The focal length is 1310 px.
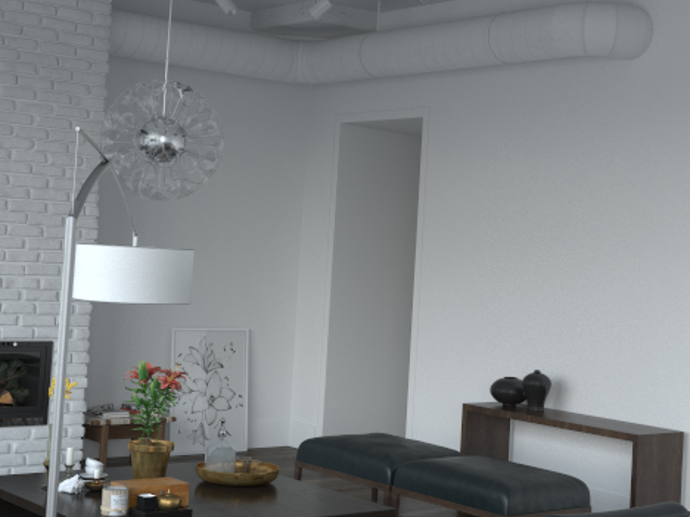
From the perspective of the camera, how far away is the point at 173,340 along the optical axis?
934 cm

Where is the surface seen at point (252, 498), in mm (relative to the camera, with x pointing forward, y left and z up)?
(5742, 394, -1034)

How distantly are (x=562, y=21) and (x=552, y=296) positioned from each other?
1682mm

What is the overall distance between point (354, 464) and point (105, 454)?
7.24ft

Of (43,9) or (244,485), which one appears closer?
(244,485)

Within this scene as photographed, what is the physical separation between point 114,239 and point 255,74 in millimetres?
1514

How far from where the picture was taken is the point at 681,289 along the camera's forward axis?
23.4 feet

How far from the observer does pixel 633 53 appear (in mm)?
7374

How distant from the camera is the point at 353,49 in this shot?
349 inches

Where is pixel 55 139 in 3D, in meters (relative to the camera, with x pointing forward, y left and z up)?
(8.13, 1.78, 0.74)

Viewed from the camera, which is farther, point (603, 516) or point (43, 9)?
point (43, 9)

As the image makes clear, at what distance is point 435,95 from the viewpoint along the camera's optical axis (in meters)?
8.84

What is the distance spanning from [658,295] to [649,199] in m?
0.55

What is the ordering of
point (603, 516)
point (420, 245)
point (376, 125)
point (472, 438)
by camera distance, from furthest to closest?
point (376, 125)
point (420, 245)
point (472, 438)
point (603, 516)

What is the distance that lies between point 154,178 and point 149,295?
127cm

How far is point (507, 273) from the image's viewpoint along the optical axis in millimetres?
8216

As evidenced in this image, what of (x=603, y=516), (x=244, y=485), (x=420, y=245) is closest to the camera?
(x=603, y=516)

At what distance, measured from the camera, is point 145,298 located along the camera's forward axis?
472 centimetres

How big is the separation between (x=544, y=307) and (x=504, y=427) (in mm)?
786

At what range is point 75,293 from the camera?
15.8ft

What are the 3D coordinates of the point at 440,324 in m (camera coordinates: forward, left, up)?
(8.71, -0.63, -0.44)

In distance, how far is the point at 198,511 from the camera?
5411mm

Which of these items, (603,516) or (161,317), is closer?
(603,516)
